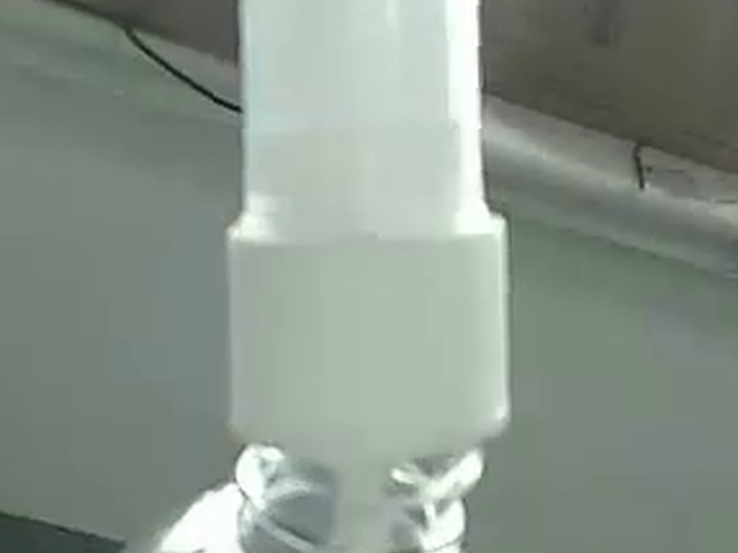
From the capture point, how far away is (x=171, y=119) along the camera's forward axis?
49.6cm

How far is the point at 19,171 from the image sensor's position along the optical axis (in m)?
0.51

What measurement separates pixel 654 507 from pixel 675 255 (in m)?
0.14

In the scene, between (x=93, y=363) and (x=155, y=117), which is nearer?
(x=155, y=117)

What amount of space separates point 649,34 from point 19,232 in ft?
0.93

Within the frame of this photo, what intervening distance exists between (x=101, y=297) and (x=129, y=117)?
89mm

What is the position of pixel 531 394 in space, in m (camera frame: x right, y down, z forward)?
(0.076, 0.056, 0.549)

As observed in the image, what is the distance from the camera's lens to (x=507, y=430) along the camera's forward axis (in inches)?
21.96

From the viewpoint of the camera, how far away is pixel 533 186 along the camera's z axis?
1.643ft

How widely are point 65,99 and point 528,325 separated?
22.7cm

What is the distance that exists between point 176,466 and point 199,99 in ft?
0.63

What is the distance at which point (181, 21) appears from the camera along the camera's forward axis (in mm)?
450

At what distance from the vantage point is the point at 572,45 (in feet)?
1.61

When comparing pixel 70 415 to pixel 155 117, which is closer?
pixel 155 117

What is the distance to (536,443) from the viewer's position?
1.841ft

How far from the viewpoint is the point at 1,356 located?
55.0 cm

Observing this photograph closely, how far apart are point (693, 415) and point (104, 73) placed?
12.11 inches

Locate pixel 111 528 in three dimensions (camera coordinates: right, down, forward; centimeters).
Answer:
(-12.9, 12.6, 56.7)

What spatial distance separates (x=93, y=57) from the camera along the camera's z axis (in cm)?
47.4

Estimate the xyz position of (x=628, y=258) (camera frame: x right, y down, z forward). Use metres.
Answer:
(0.113, -0.007, 0.517)
